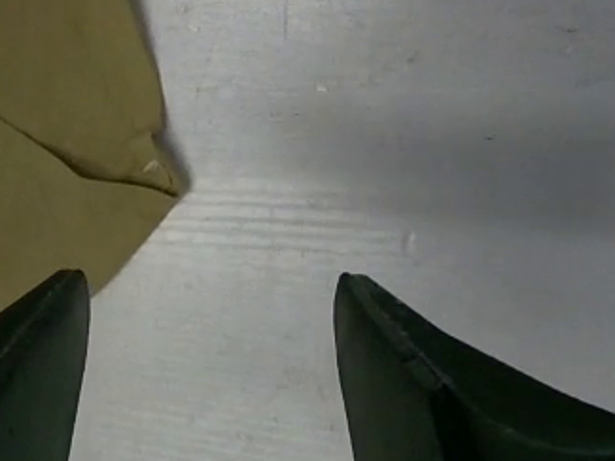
Question: What is the true 3D distance from the spot at (8, 125) to the spot at (388, 221)?
Answer: 11.9 cm

Question: What's the depth to the spot at (97, 308)?
Answer: Looks like 23.7 cm.

Question: How distant is the spot at (2, 382) from the spot at (97, 308)?
Answer: I get 15.2 cm.

Question: distance from camera to the spot at (2, 382)?
Answer: It's roughly 8.8 cm from the lens.

Question: Depth reading at the spot at (8, 125)?
Answer: That's 22.1 cm.

Question: What is the depth value of the spot at (388, 221)?
Answer: 21.1 cm.

Question: In the actual world, the spot at (95, 135) is how far from the spot at (523, 229)?
Answer: approx 12.3 cm

Question: How far off is the spot at (523, 229) from whoever took this picture?
Answer: It's 20.6 cm away.

